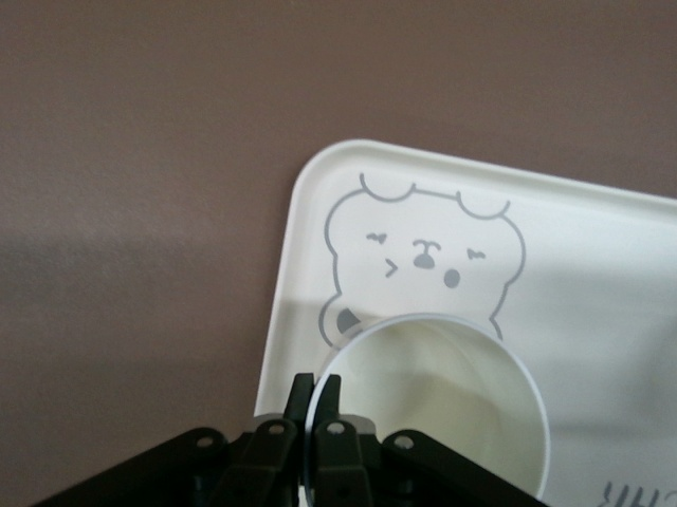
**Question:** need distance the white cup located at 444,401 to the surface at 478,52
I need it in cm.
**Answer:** 18.0 centimetres

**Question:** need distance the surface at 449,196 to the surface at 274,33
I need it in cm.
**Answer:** 12.2 centimetres

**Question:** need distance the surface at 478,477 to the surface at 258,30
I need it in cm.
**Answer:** 21.6 centimetres

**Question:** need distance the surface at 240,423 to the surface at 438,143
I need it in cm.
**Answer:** 17.4 centimetres

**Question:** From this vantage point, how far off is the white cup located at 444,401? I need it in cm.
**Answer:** 19.7 centimetres

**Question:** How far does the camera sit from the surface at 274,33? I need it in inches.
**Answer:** 8.2 inches

